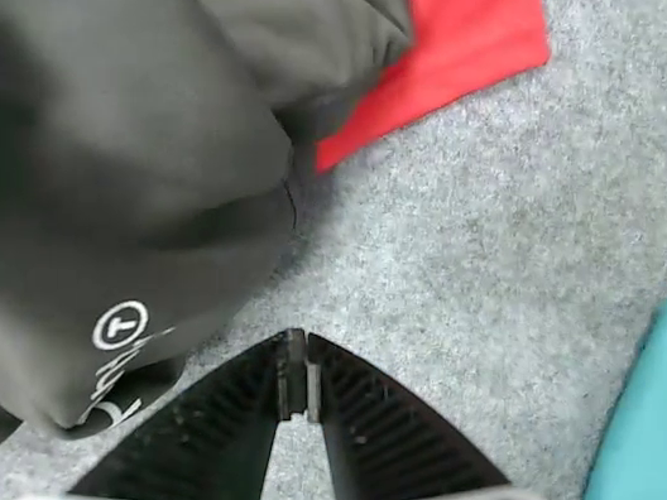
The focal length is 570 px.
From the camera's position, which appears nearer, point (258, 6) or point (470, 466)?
point (470, 466)

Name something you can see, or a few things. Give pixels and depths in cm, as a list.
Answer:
- dark shirt (99, 152): 11.4 cm

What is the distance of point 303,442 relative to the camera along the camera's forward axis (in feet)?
0.708

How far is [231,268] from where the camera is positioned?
14.9 cm

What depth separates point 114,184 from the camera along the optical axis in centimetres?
11.7

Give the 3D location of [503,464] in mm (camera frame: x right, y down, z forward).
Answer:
(64, 80, 222)

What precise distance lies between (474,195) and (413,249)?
29mm

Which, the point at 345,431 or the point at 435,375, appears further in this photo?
the point at 435,375

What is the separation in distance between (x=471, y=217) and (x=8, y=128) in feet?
0.487

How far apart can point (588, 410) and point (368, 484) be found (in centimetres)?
16.5

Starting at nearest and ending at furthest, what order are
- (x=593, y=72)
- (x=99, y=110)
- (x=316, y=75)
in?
(x=99, y=110), (x=316, y=75), (x=593, y=72)

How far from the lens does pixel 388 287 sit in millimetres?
207

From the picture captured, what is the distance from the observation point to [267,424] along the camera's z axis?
109mm

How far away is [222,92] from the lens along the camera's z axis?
11.6 centimetres

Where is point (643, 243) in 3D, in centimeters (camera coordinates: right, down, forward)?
(11.1, -0.3, 20.9)

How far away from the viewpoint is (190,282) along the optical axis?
0.444ft

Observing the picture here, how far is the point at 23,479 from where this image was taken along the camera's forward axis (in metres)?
0.213

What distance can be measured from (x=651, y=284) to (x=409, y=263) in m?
0.088
